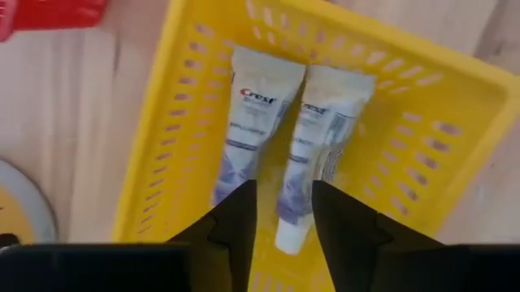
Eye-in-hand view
**What forward distance along the approach axis separates the fingertips from the small tube at pixel (338, 92)? Use meters.**
roughly 0.016 m

**Need the left-right offset of the small tube at pixel (338, 92) wrt the fingertips. Use meters.**
right 0.022 m

**How far left or right of the fingertips is the larger yellow bin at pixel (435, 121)? Use meters.**
right 0.056 m

